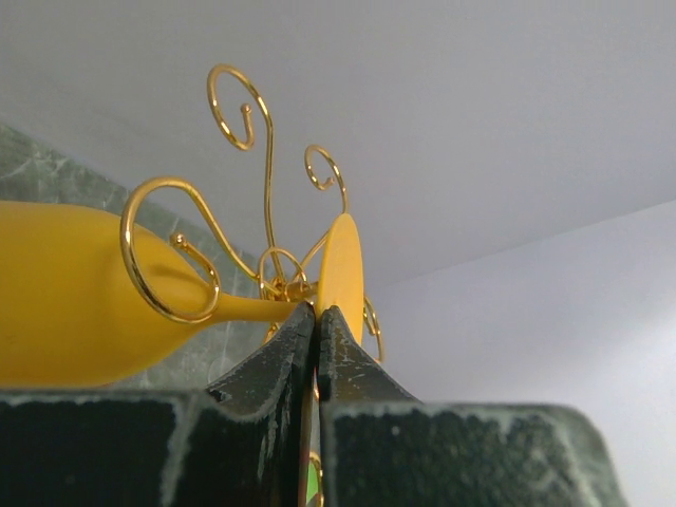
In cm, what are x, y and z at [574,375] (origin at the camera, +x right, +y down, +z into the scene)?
(43.9, 22.6, 83.8)

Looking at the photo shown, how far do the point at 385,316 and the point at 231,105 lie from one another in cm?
65.9

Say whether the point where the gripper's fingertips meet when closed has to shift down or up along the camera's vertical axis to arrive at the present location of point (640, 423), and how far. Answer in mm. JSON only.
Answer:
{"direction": "down", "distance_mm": 272}

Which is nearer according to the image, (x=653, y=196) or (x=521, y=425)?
(x=521, y=425)

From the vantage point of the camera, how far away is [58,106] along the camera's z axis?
0.482 metres

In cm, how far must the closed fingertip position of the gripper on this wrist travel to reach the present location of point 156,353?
7.0

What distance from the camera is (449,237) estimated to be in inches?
34.88

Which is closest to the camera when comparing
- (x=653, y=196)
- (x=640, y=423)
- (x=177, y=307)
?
(x=177, y=307)

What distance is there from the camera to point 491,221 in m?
0.848

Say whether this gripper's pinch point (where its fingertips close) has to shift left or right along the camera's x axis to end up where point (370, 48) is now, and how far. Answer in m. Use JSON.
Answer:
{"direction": "right", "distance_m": 0.039}

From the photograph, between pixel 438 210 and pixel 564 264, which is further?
pixel 564 264

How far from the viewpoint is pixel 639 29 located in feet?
1.605

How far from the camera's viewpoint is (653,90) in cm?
57.9

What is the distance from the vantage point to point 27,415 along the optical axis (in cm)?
3.3

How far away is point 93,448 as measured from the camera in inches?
1.24

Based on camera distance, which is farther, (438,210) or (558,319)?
(558,319)

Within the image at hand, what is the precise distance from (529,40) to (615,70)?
136 millimetres

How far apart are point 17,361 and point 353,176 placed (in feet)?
1.783

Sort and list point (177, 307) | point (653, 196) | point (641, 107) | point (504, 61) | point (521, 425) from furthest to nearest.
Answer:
point (653, 196)
point (641, 107)
point (504, 61)
point (177, 307)
point (521, 425)

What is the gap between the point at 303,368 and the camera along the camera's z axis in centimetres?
9.1

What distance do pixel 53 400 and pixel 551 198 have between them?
0.865m

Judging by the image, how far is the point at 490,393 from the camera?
89.3 centimetres

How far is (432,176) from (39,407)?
69.1 cm

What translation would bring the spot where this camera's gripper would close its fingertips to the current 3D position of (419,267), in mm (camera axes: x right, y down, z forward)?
(184, 13, 845)

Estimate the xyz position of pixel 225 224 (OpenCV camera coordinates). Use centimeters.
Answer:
(-18.1, -4.7, 73.7)

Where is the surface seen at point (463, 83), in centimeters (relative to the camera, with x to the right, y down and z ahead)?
(14.7, -19.9, 53.3)

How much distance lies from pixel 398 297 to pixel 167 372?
0.596 m
